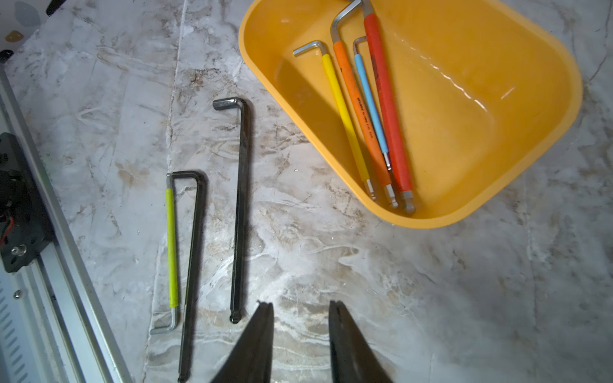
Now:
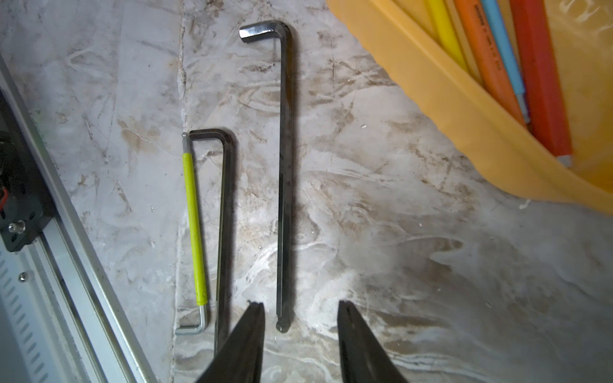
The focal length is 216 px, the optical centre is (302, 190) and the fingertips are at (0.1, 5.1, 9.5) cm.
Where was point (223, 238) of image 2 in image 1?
[194, 252]
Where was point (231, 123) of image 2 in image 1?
[204, 166]
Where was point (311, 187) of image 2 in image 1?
[260, 213]
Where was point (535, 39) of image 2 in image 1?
[390, 120]
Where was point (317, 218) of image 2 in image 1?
[263, 236]
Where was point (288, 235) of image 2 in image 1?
[242, 248]
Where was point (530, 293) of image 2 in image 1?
[400, 282]
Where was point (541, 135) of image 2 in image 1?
[396, 177]
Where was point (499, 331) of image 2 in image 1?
[382, 311]
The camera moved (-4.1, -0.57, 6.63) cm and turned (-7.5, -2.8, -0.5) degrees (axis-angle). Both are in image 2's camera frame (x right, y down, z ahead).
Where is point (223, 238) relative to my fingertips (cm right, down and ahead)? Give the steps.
In image 1: (194, 252)
Lens distortion: small
Without the rotation = (194, 252) rotated by (7.5, 2.8, 0.5) degrees = (209, 220)
Shift in y = 220 - 238 = -18 px
Pixels from centre = 220 - 190 = 30 px
Depth = (focal length * move down - pixels from centre * move ahead) / shift = (216 * (-0.57) - 30 * 6.63) / (-18) = (-123.12 - 198.9) / (-18) = -322.02 / (-18) = 17.9 cm
Right of the camera ~ -6.5 cm
Down from the camera ~ 3.7 cm
From the fingertips = (right, down, depth) - fingertips = (-6.5, 3.7, 17.9) - (0.1, 5.1, 9.5) = (-6.6, -1.4, 8.4) cm
Would the fingertips close on that exact spot? no
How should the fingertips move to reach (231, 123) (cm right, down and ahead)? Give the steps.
In image 1: (204, 166)
Lens distortion: small
Without the rotation = (204, 166) rotated by (7.5, 2.8, 0.5) degrees = (215, 137)
Shift in x = 215 - 231 = -16 px
Pixels from centre = 215 - 302 = -87 px
Depth = (focal length * move right - pixels from centre * move ahead) / shift = (216 * (-4.1) - (-87) * 6.63) / (-16) = (-885.6 - (-576.81)) / (-16) = -308.79 / (-16) = 19.3 cm
Right of the camera ~ -6.3 cm
Down from the camera ~ -5.6 cm
From the fingertips = (right, down, depth) - fingertips = (-6.3, -5.6, 19.3) - (0.1, 5.1, 9.5) = (-6.4, -10.7, 9.8) cm
Would the fingertips close on that exact spot? no
